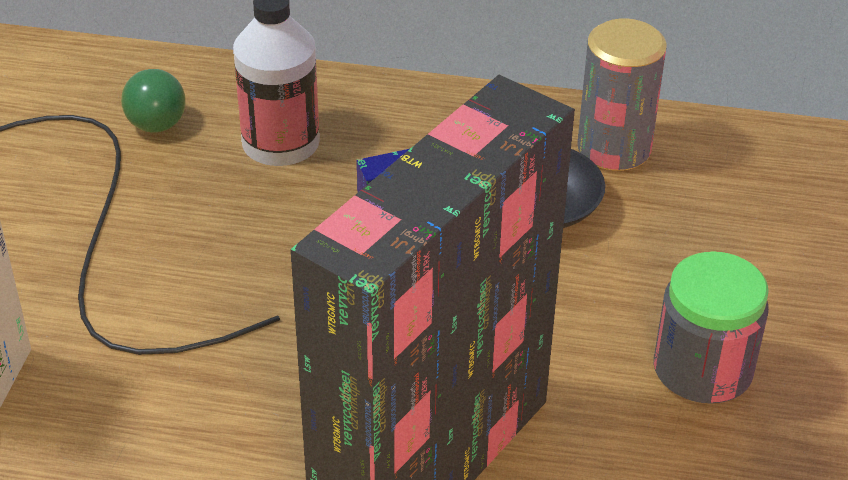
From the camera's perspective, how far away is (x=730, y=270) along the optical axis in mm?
1144

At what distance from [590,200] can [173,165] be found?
367mm

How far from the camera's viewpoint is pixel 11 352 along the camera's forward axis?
117.0cm

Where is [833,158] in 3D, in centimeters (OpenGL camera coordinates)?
(36.5, 7.3, -138.6)

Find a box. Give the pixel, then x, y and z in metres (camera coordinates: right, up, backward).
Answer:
(436, 297), at (0.007, -0.034, -0.932)

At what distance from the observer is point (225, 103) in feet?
4.703

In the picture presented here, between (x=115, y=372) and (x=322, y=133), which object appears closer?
(x=115, y=372)

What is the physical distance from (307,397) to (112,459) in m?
0.233

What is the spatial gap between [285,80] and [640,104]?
30.0cm

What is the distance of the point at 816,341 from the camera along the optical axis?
4.014 feet

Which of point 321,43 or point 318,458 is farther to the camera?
point 321,43

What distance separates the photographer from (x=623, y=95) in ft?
4.289

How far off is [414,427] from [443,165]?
17.3 centimetres

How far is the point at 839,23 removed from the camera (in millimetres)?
2637

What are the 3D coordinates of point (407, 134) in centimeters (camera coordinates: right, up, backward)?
(-1.5, 9.5, -140.4)

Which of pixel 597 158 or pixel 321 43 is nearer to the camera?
pixel 597 158

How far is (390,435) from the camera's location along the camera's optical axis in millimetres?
964

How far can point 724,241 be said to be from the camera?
1306 millimetres
